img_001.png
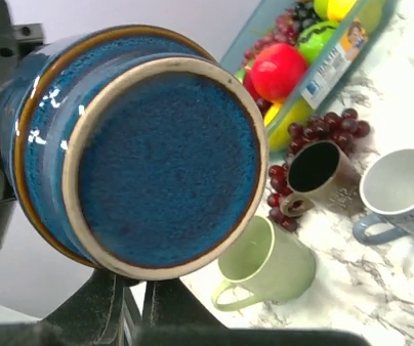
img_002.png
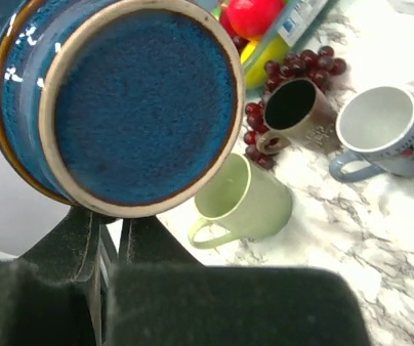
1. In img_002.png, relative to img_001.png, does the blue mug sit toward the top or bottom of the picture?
top
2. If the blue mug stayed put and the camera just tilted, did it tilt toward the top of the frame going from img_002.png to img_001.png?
yes
